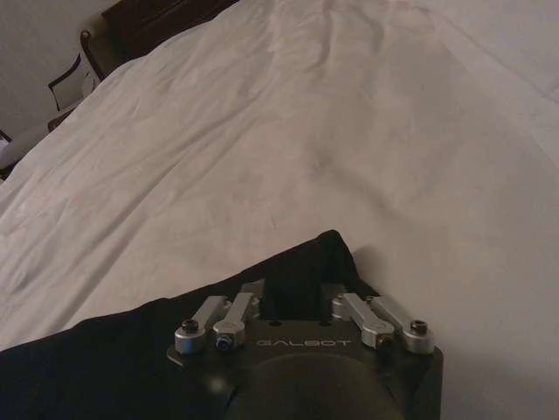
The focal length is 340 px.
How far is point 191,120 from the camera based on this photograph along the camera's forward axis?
0.608 meters

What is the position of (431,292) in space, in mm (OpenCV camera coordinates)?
(94, 48, 205)

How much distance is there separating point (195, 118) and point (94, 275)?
0.325 meters

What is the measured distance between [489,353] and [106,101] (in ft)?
4.454

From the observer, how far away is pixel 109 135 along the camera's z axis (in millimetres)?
768

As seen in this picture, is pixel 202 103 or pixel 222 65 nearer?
pixel 202 103

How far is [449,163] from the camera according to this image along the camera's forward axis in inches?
10.32

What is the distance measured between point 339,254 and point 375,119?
170mm

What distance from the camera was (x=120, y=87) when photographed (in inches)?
49.79

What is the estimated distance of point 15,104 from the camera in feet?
11.921

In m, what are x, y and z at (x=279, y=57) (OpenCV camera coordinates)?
(0.008, -0.286, 0.627)

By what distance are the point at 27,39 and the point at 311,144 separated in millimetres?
4066

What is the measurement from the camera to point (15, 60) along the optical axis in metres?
3.356

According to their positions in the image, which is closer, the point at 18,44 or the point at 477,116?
the point at 477,116

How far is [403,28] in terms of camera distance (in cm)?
48.4

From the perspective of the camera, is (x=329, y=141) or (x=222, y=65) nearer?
(x=329, y=141)

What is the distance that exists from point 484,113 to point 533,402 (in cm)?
21.5

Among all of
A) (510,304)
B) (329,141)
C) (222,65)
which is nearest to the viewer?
(510,304)

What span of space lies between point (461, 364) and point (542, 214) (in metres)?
0.102

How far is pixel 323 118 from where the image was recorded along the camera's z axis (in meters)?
0.385

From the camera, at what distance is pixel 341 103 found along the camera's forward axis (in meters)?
0.387

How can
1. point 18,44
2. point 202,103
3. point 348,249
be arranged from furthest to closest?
point 18,44
point 202,103
point 348,249

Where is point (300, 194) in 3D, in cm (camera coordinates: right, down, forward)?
(2.3, -1.7, 32.3)
